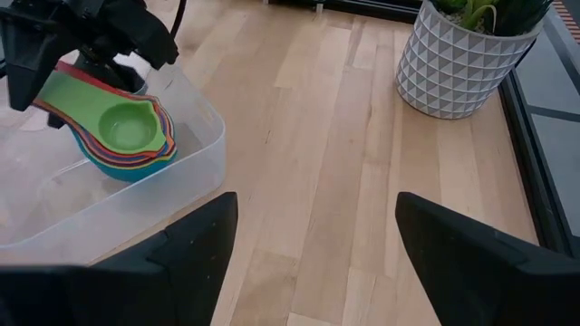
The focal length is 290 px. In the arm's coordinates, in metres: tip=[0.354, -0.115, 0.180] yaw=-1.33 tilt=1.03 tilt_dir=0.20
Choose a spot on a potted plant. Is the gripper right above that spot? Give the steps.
Potted plant: at (474, 35)
Spot straight below the gripper: (287, 314)
Gap right in the picture ≈ 0.192 m
Gap up in the picture ≈ 0.249 m
Picture right, in the arm's axes = (cos(yaw), sin(yaw)) = (cos(-1.33), sin(-1.33)) = (0.238, -0.971)
Picture up, in the arm's axes = (-sin(yaw), cos(yaw)) = (0.971, 0.238)
Move = gap right × picture right + gap up × picture up = 0.192 × (0.238, -0.971) + 0.249 × (0.971, 0.238) = (0.287, -0.127) m
Target = tip + move = (0.354, -0.115) + (0.287, -0.127) = (0.641, -0.242) m
Distance to move = √(0.287² + (-0.127)²) = 0.314 m
Lined up (within 0.02 m)? 0.314 ≥ 0.02, so no
